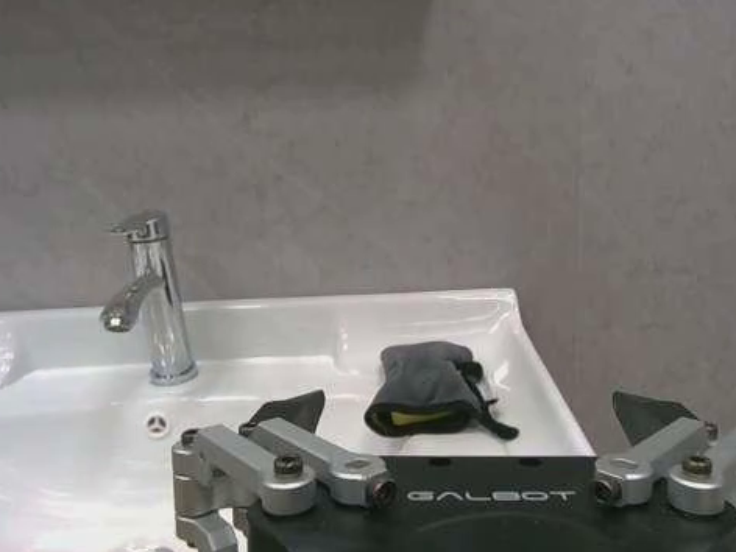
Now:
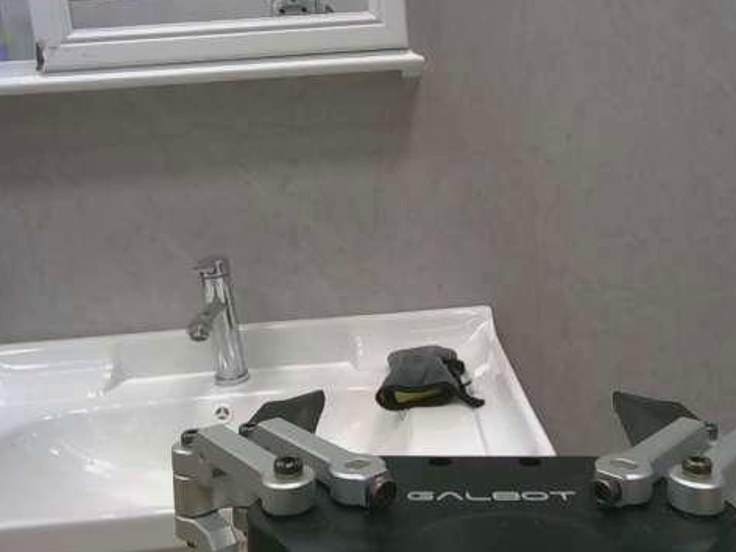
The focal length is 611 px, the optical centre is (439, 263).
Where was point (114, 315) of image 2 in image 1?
[18, 285]
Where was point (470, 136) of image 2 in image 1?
[500, 62]
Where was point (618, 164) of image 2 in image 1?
[691, 110]
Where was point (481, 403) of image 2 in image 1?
[512, 432]
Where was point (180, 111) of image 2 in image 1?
[103, 8]
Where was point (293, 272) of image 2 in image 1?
[259, 235]
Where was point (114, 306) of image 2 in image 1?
[18, 273]
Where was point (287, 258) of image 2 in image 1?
[251, 217]
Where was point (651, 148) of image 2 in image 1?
[735, 91]
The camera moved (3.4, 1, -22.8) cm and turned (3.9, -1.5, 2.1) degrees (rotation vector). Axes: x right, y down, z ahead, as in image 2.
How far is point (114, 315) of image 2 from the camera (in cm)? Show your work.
Same point in image 1: (18, 285)
Lens distortion: small
With the camera's turn undone = (18, 285) rotated by (-3.9, 1.5, -2.1) degrees = (41, 341)
Shift in x = 41 - 114 = -73 px
Pixels from centre = 41 - 439 = -398 px
Depth = (focal length * move right - pixels from centre * move ahead) / shift = (611 * 3.4 - (-398) * (-22.8)) / (-73) = (2077.4 - 9074.4) / (-73) = -6997 / (-73) = 95.8 cm
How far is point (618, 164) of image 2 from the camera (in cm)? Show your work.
Same point in image 1: (691, 110)
Lens distortion: small
With the camera's turn undone = (691, 110) rotated by (-3.9, 1.5, -2.1) degrees = (701, 143)
Shift in x = 701 - 618 = 83 px
Pixels from centre = 701 - 439 = 262 px
Depth = (focal length * move right - pixels from centre * move ahead) / shift = (611 * 3.4 - 262 * (-22.8)) / 83 = (2077.4 - (-5973.6)) / 83 = 8051 / 83 = 97.0 cm
